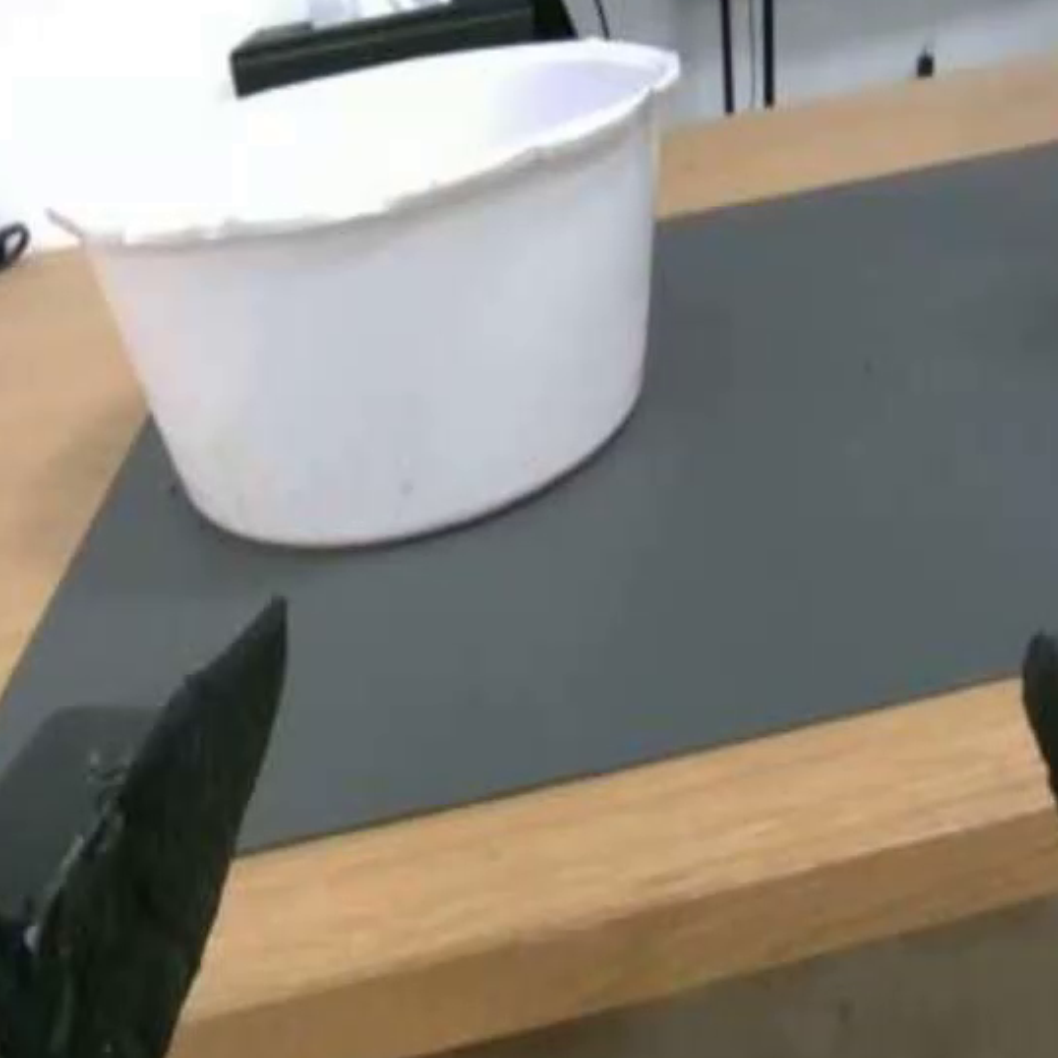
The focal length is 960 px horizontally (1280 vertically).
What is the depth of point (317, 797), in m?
0.242
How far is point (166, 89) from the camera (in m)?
0.719
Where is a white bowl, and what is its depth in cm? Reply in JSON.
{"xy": [378, 272], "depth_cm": 27.0}
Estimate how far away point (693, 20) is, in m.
2.853
